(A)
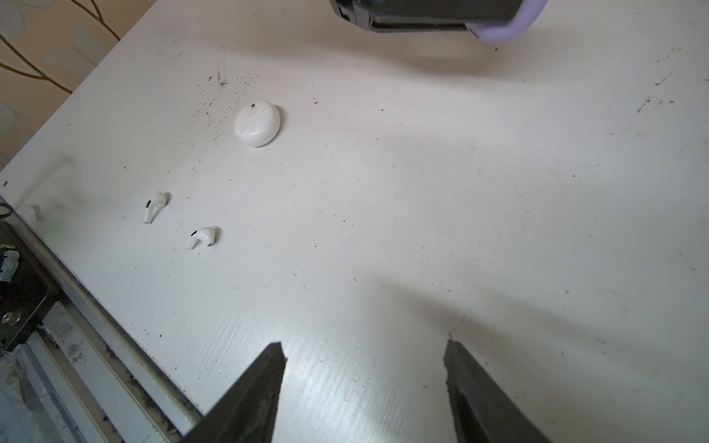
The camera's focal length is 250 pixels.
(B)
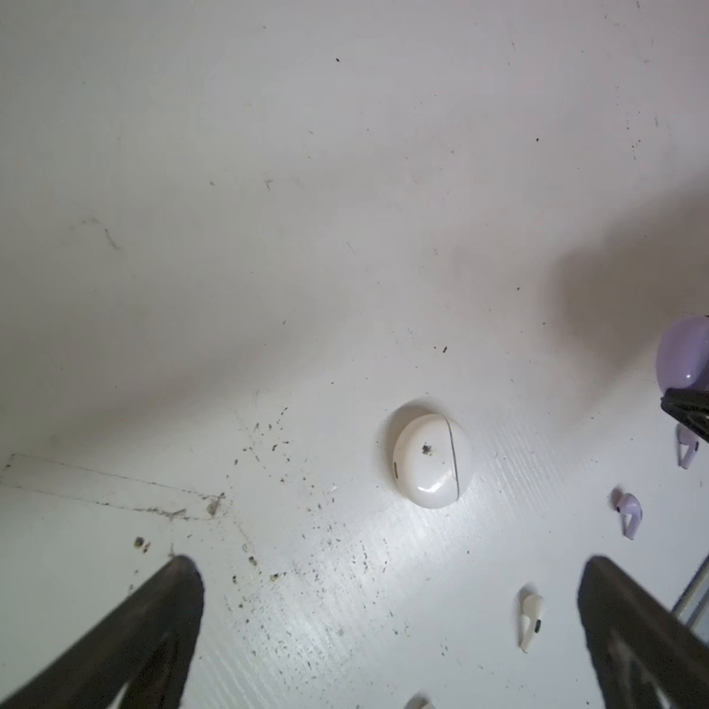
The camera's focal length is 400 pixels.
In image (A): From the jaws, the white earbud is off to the left as seen in the photo.
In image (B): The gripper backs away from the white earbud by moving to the left.
